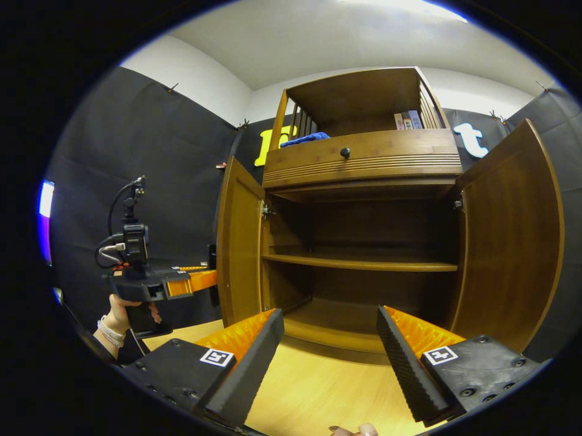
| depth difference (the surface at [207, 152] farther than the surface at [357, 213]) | 37.0 centimetres. |
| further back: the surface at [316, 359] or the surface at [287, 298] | The surface at [287, 298]. |
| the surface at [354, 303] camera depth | 73.9 centimetres. |
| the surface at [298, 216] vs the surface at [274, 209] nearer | The surface at [274, 209]. |
